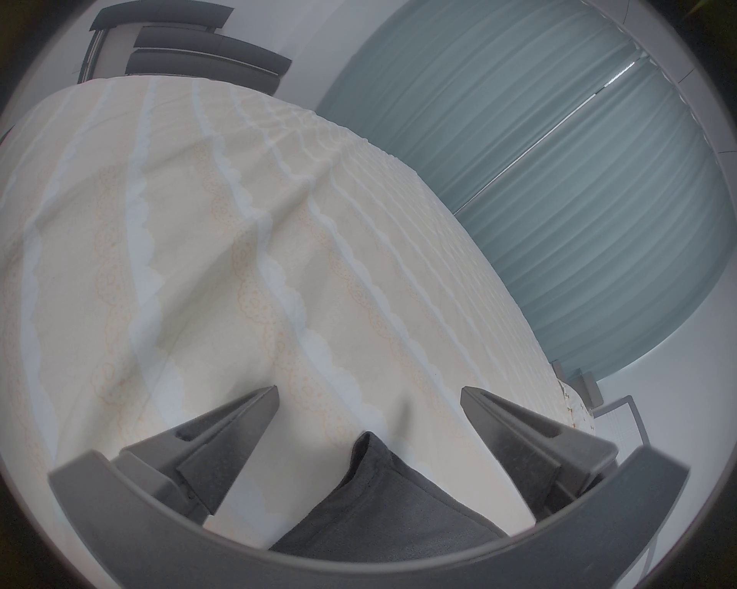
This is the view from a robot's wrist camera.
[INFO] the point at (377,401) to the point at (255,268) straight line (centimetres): 10.8
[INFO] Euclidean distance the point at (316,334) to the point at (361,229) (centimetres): 14.1
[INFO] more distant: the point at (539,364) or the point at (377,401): point at (539,364)
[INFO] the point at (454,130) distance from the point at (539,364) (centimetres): 140.4
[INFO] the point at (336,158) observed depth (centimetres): 29.2
